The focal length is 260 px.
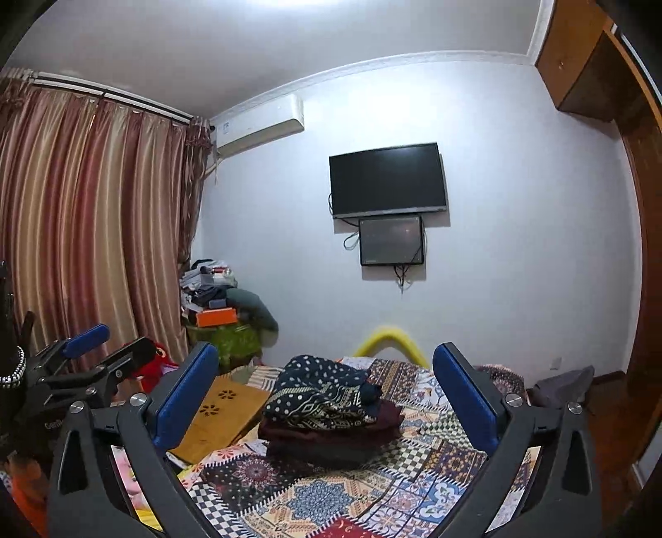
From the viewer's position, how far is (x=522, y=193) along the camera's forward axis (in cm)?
117.7

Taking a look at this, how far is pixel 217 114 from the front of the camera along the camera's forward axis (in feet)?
6.38

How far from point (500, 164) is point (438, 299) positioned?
0.96 meters

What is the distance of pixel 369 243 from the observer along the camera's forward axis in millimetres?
1525

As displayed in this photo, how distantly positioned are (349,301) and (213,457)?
4.401ft

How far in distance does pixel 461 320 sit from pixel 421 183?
34.24 inches

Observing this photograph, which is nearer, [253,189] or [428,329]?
[428,329]

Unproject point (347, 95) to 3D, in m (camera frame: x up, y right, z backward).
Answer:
(1.328, 0.180, -1.560)

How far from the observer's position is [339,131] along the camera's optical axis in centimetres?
161.4

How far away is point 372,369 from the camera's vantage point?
2.845 feet

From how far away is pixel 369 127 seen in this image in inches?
60.20

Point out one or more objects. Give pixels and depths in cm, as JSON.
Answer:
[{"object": "wooden lap table", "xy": [224, 410], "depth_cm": 81.3}, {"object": "navy garment", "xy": [323, 393], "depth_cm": 44.0}]

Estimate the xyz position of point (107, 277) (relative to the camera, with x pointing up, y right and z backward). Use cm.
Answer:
(-2.2, -143.4, -125.2)

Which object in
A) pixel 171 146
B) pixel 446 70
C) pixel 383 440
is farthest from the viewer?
pixel 171 146

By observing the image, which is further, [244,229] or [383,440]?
[244,229]

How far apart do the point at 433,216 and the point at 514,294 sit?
2.358ft

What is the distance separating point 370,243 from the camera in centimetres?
152.3

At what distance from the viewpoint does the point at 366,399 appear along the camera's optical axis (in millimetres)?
414
